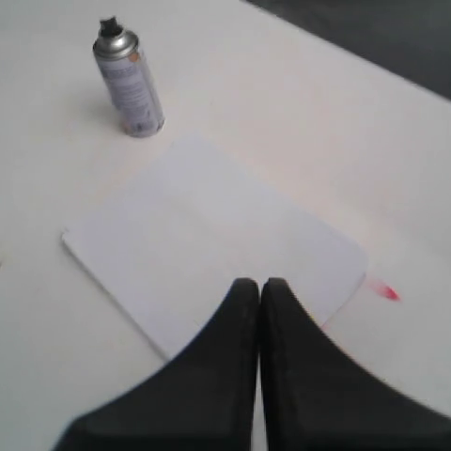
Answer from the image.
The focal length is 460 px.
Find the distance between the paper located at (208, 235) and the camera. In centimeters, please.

About 56.7 cm.

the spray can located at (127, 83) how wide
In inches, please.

About 2.3 in.

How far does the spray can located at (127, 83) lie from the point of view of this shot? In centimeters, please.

About 61.2 cm.

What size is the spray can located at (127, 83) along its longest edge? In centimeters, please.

About 16.3 cm.

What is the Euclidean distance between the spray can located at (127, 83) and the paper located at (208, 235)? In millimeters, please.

About 231 mm.

